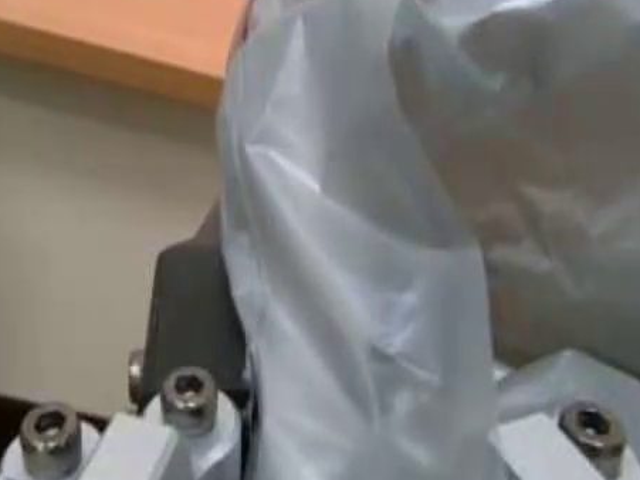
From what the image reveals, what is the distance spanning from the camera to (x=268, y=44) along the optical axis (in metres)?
0.106

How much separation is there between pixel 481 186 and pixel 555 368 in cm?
2.7

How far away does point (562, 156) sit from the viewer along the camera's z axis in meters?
0.111

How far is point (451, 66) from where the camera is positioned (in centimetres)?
10.1

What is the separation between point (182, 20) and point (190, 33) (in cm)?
3.1

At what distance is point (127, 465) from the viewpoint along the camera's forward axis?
8.0cm

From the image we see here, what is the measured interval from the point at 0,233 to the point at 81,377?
74 millimetres

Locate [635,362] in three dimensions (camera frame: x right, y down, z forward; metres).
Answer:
(0.051, 0.015, 0.124)

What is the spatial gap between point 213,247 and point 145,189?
23.1 cm

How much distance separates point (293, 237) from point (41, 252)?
279 millimetres

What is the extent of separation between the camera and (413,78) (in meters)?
0.101

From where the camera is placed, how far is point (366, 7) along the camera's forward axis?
0.098 m

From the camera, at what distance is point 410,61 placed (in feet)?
0.329

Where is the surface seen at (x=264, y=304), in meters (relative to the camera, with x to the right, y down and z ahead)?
(-0.009, 0.007, 0.106)

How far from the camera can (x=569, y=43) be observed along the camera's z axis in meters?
0.100

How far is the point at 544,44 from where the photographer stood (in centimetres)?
10.0

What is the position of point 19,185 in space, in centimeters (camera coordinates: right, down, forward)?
(-15.2, -2.1, 33.2)

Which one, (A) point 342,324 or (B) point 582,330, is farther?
(B) point 582,330

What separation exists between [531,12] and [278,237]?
0.042m
